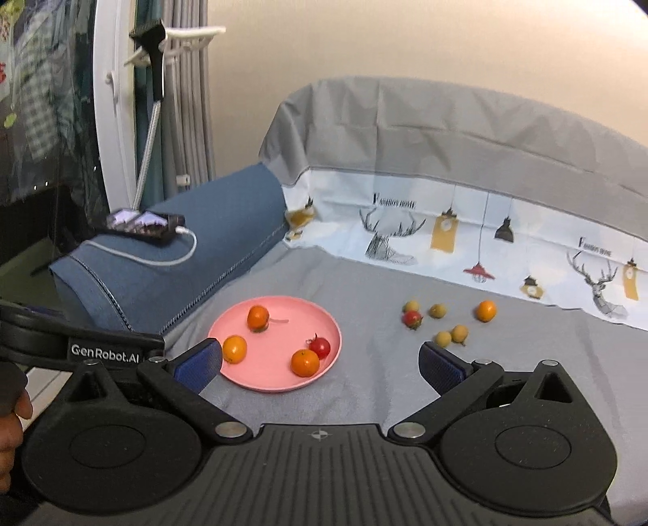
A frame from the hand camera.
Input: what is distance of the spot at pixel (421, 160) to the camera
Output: About 68.5 cm from the camera.
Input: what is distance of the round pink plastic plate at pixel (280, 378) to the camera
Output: About 39.0 cm from the camera.
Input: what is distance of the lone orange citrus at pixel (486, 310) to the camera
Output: About 49.0 cm from the camera.
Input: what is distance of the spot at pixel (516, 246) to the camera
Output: About 66.4 cm from the camera.
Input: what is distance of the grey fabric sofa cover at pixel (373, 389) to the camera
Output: About 38.2 cm from the camera.
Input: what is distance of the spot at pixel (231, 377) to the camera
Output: About 36.8 cm from the camera.
